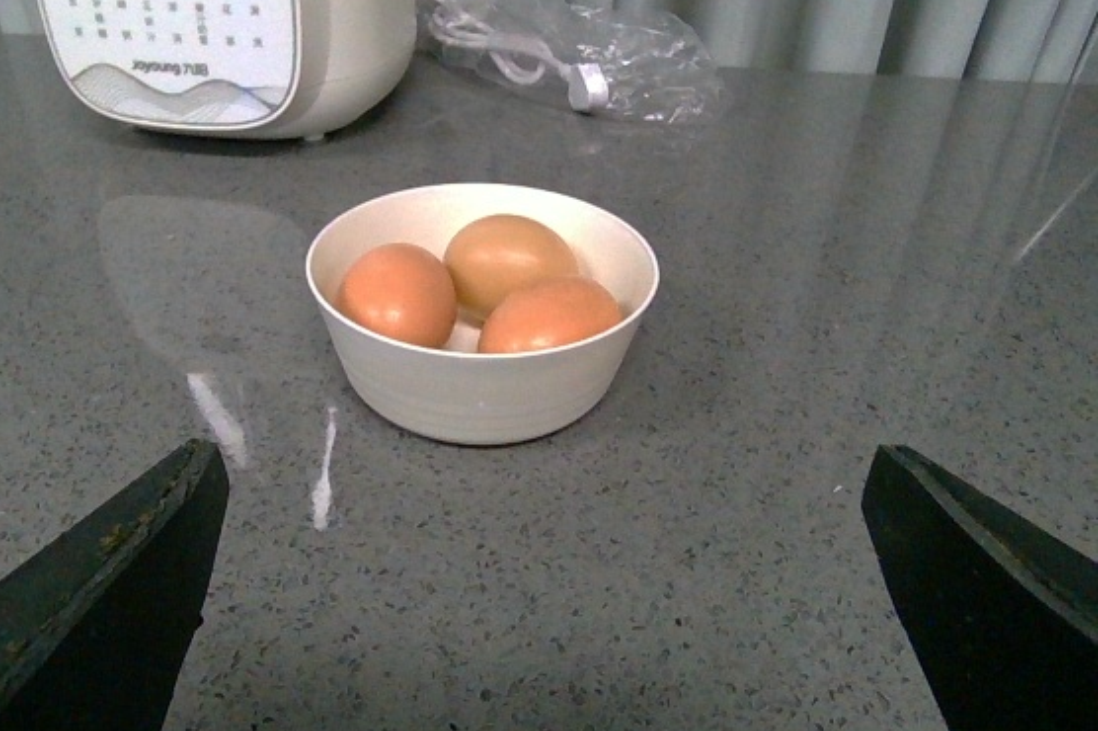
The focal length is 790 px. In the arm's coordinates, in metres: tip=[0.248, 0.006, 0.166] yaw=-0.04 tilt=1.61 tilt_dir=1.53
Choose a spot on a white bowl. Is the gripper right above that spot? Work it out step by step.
White bowl: pixel (455, 396)
Where the gripper would land: below the image
Error right in the image ≈ -0.012 m
Error up in the image ≈ 0.112 m
Image right, in the arm's axes = (cos(yaw), sin(yaw)) = (cos(-0.04), sin(-0.04)) = (0.999, -0.040)
Image up, in the arm's axes = (-sin(yaw), cos(yaw)) = (0.040, 0.999)
Move = error right × image right + error up × image up = -0.012 × (0.999, -0.040) + 0.112 × (0.040, 0.999) = (-0.008, 0.112) m
New position = tip + move = (0.248, 0.006) + (-0.008, 0.112) = (0.240, 0.118) m
Distance to move = √((-0.008)² + 0.112²) = 0.112 m
Lined up (within 0.02 m)? 0.112 ≥ 0.02, so no
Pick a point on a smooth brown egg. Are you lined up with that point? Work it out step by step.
Smooth brown egg: pixel (555, 313)
Where the gripper would land: below the image
Error right in the image ≈ 0.019 m
Error up in the image ≈ 0.136 m
Image right, in the arm's axes = (cos(yaw), sin(yaw)) = (cos(-0.04), sin(-0.04)) = (0.999, -0.040)
Image up, in the arm's axes = (-sin(yaw), cos(yaw)) = (0.040, 0.999)
Move = error right × image right + error up × image up = 0.019 × (0.999, -0.040) + 0.136 × (0.040, 0.999) = (0.024, 0.135) m
New position = tip + move = (0.248, 0.006) + (0.024, 0.135) = (0.272, 0.141) m
Distance to move = √(0.024² + 0.135²) = 0.137 m
Lined up (within 0.02 m)? 0.137 ≥ 0.02, so no
